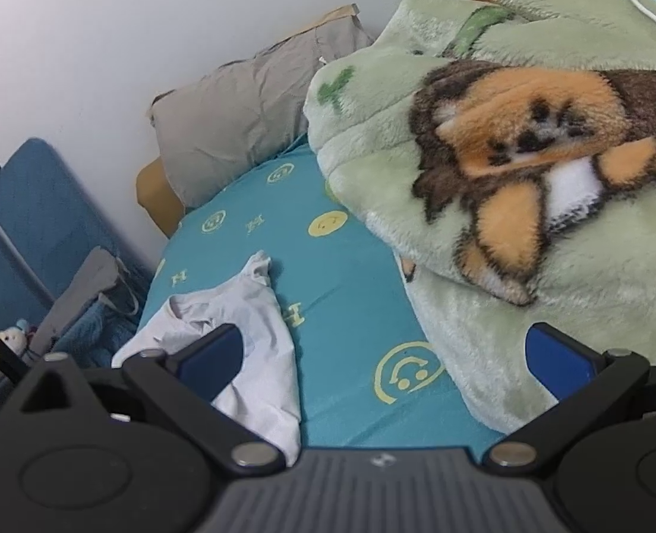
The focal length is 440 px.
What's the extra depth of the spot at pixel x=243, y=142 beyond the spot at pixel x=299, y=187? The depth of the spot at pixel x=243, y=142 exceeds that of the spot at pixel x=299, y=187 by 8.6 inches.
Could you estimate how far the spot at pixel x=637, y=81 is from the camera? The z-distance from the camera to the spot at pixel x=637, y=81 is 6.3 inches.
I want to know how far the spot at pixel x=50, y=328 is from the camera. The distance from the camera to the spot at pixel x=50, y=328 is 46.3 inches.
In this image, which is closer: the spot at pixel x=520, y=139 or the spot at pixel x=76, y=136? Out of the spot at pixel x=520, y=139 and the spot at pixel x=76, y=136, closest to the camera is the spot at pixel x=520, y=139.
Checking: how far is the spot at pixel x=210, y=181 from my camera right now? The spot at pixel x=210, y=181 lies at roughly 47.4 inches from the camera.
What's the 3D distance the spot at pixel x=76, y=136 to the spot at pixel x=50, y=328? The distance separating the spot at pixel x=76, y=136 and the spot at pixel x=50, y=328 is roughly 24.9 inches.
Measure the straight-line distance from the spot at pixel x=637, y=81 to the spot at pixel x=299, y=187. Going straight from the spot at pixel x=637, y=81 to the spot at pixel x=299, y=187 covers 31.8 inches.
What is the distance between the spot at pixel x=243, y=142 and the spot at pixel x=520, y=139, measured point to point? Straight-line distance, the spot at pixel x=243, y=142 to the spot at pixel x=520, y=139: 40.6 inches.
